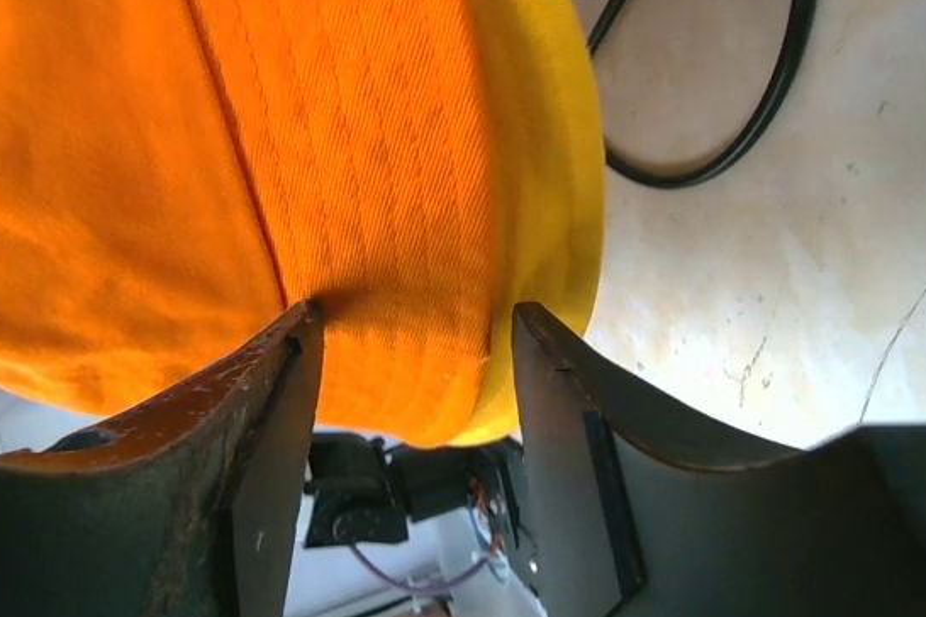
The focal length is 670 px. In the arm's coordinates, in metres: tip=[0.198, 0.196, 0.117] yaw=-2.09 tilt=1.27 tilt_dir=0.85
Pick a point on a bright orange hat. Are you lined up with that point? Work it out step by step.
Bright orange hat: at (234, 68)
Going straight down, the gripper lands at: (806, 228)
Offset right in the image ≈ -0.027 m
Offset up in the image ≈ 0.053 m
Image right, in the arm's axes = (cos(yaw), sin(yaw)) = (cos(-2.09), sin(-2.09)) = (-0.496, -0.868)
Image up, in the arm's axes = (-sin(yaw), cos(yaw)) = (0.868, -0.496)
Move = offset right × image right + offset up × image up = -0.027 × (-0.496, -0.868) + 0.053 × (0.868, -0.496) = (0.059, -0.003) m
Goal = tip + move = (0.198, 0.196) + (0.059, -0.003) = (0.257, 0.193) m
Length of the move = √(0.059² + (-0.003)²) = 0.059 m
Lined up (within 0.02 m)? 0.059 ≥ 0.02, so no
